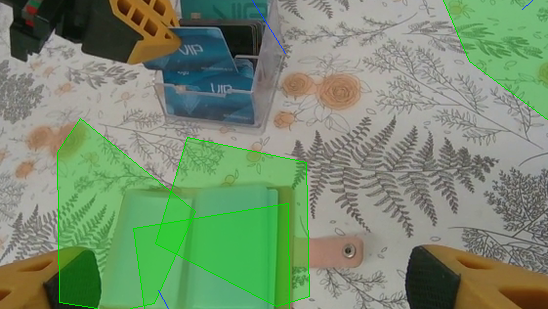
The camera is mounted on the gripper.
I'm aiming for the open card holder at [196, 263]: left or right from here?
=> left
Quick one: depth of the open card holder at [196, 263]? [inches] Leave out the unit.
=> 12.0
